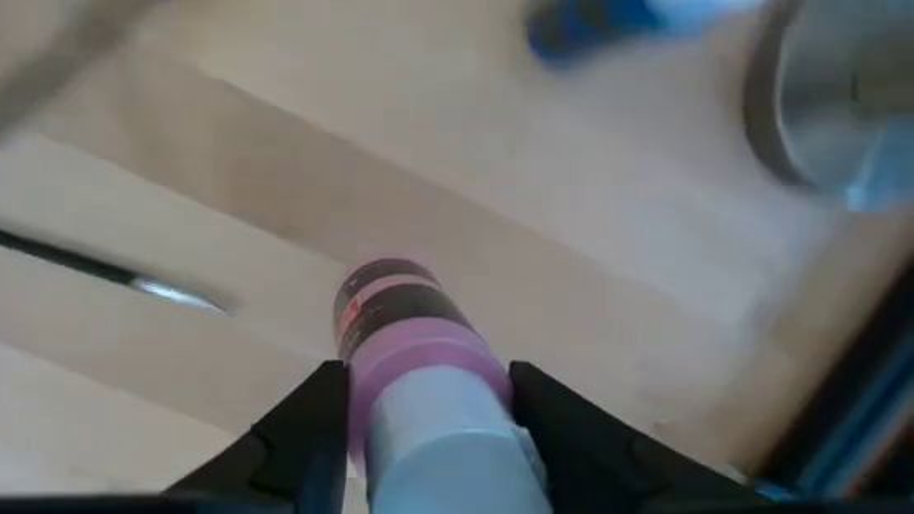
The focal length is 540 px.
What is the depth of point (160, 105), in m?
0.21
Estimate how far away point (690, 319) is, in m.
0.24
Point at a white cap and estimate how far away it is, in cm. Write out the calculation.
Position in the image: (458, 503)
Opposite edges: (370, 492), (537, 458)
Size in the image = √((537 − 370)² + (492 − 458)²) = 170 px
Actual size ≈ 2.4 cm
Distance = focal length × actual size / size in the image = 540 × 2.4 / 170 = 7.6 cm
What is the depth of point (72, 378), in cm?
23.7
